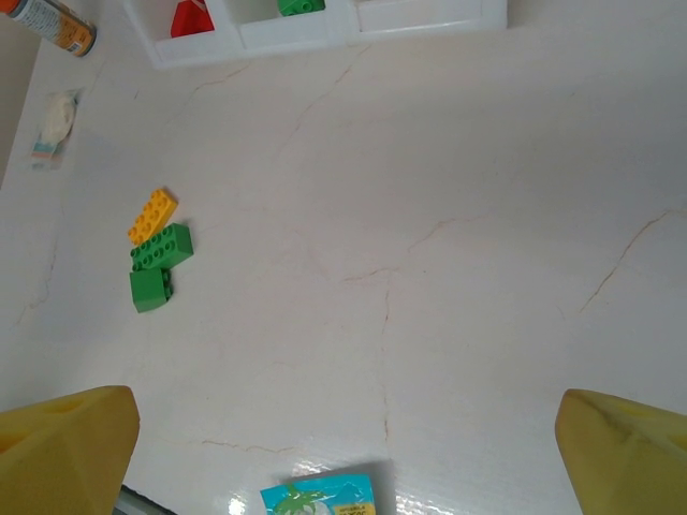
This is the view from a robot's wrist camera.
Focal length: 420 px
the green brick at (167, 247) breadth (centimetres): 3.6
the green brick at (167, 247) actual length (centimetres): 6.6
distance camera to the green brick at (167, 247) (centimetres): 40.1
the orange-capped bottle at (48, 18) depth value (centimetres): 54.1
